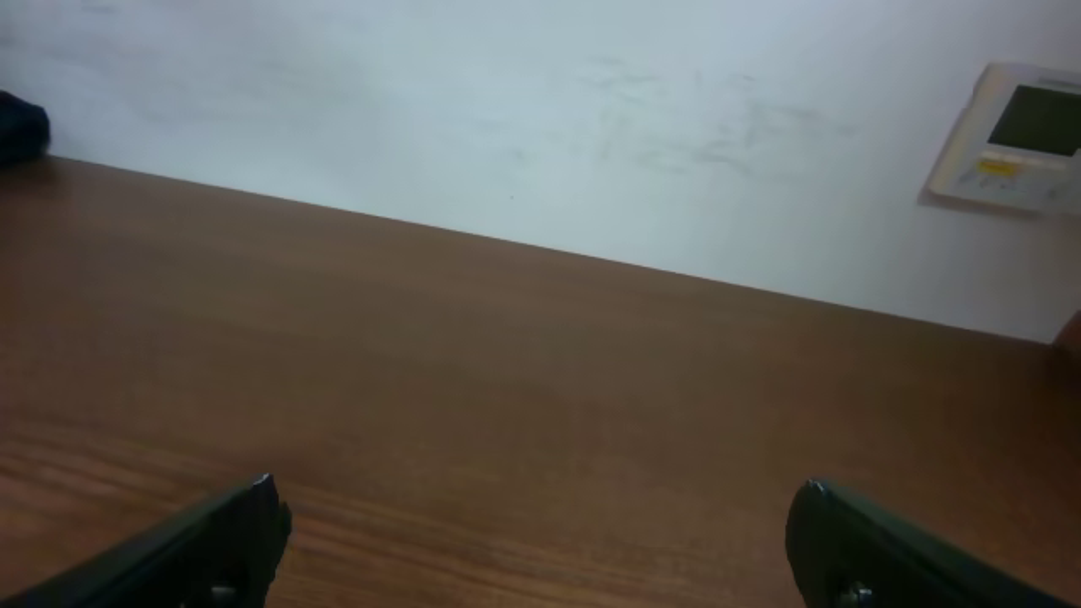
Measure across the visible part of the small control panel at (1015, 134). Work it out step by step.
Physical span ≈ 12.9 cm
Edges: (1003, 204), (1027, 66)
Span in the image = sqrt((1027 - 1003)^2 + (204 - 66)^2) = 140 px
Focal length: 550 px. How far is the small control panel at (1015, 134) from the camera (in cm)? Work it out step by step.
Depth = focal length * physical span / span in the image = 550 * 12.9 / 140 = 50.7 cm
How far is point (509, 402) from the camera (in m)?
0.384
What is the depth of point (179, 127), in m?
0.615
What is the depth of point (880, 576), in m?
0.072
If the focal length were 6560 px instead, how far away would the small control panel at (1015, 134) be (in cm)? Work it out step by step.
Depth = focal length * physical span / span in the image = 6560 * 12.9 / 140 = 604.5 cm
